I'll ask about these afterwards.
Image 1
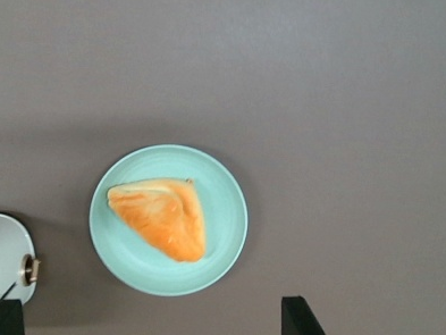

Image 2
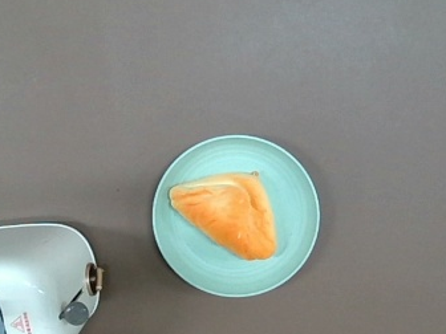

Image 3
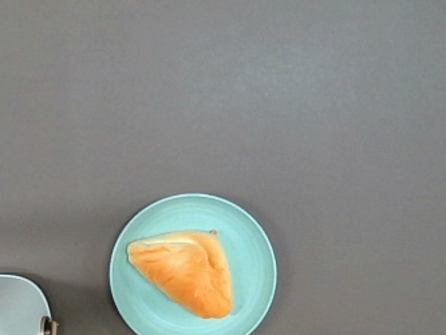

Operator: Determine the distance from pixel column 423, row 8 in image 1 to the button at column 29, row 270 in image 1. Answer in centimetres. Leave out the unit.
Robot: 58.7
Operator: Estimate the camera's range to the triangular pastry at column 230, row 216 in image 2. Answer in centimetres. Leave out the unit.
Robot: 58.7
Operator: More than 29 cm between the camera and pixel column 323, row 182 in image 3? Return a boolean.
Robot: True
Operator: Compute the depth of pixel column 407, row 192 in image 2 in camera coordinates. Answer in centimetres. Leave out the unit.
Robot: 62.9
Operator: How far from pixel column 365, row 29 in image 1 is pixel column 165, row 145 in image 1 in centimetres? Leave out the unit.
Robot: 28.8
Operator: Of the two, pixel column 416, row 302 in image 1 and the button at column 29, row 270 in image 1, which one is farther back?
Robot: pixel column 416, row 302 in image 1
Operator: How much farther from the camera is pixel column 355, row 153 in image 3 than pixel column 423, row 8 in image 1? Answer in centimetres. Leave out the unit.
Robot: 9.0
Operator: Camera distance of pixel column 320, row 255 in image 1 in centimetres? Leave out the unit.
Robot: 60.7
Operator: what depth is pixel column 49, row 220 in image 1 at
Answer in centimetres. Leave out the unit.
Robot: 56.9
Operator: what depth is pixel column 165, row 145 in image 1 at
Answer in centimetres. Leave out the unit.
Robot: 54.7
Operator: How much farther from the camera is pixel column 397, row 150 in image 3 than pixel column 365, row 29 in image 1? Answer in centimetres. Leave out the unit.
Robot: 9.4
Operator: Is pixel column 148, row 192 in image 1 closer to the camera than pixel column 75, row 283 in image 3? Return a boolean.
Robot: True
